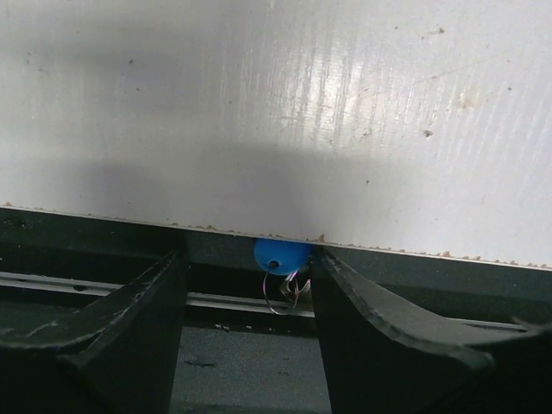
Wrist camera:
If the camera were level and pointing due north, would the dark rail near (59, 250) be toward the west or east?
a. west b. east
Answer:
a
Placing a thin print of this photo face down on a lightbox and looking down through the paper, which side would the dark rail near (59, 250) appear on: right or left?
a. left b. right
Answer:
b
